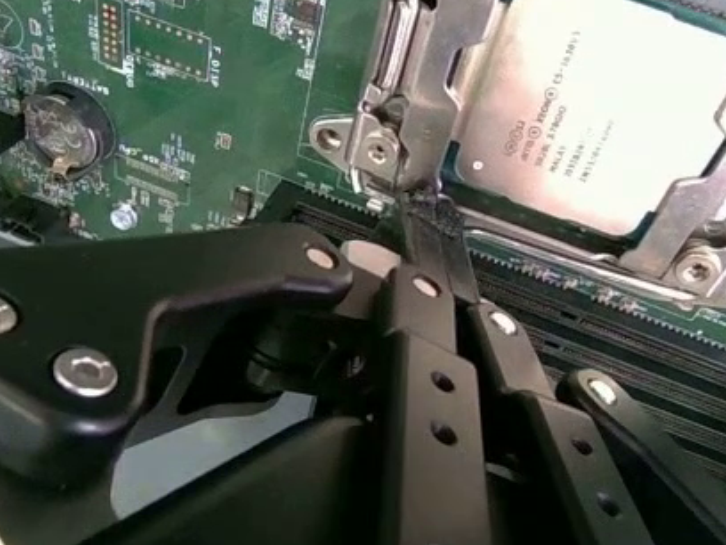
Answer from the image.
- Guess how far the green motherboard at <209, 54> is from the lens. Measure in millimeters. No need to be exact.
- 154 mm
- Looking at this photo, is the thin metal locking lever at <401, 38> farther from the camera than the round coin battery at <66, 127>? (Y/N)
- N
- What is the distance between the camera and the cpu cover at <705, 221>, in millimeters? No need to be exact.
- 136 mm
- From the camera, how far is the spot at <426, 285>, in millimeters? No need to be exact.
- 124 mm
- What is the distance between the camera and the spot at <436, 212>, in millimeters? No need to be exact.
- 149 mm
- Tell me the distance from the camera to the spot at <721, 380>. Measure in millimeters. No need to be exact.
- 159 mm
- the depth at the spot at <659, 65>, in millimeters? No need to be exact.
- 118 mm
